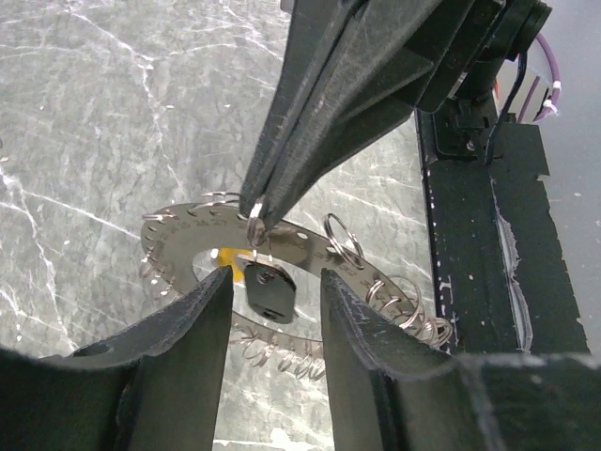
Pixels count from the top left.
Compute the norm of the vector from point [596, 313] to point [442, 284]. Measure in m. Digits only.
0.129
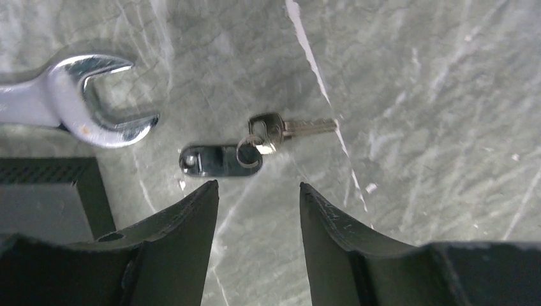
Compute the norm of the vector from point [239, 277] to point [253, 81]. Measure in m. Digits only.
0.160
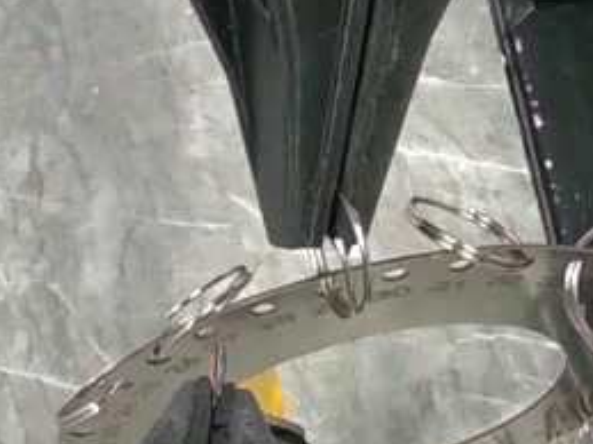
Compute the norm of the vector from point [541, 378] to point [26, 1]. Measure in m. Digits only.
0.295
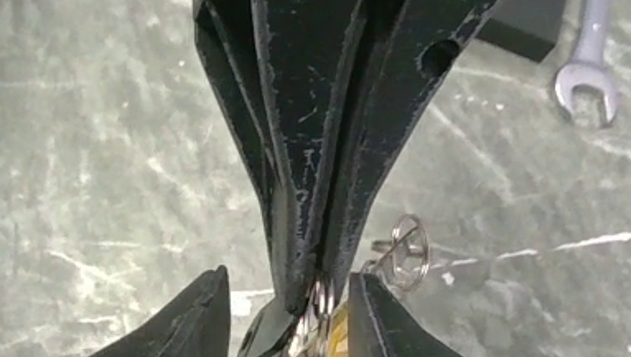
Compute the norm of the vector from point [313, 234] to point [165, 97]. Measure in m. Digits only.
0.292
